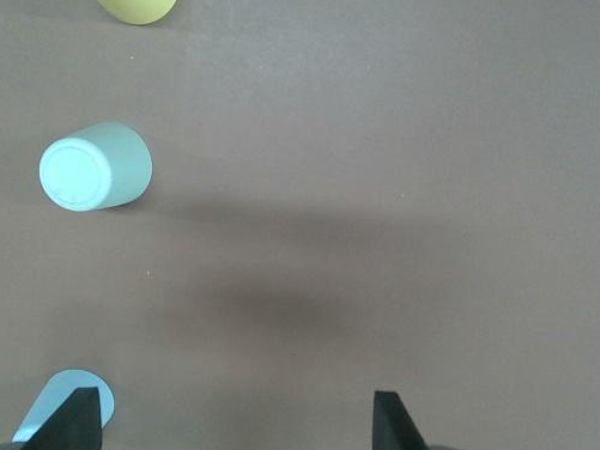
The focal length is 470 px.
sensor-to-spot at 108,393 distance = 0.473 m
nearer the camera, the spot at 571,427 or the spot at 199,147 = the spot at 199,147
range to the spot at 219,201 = 0.435 m
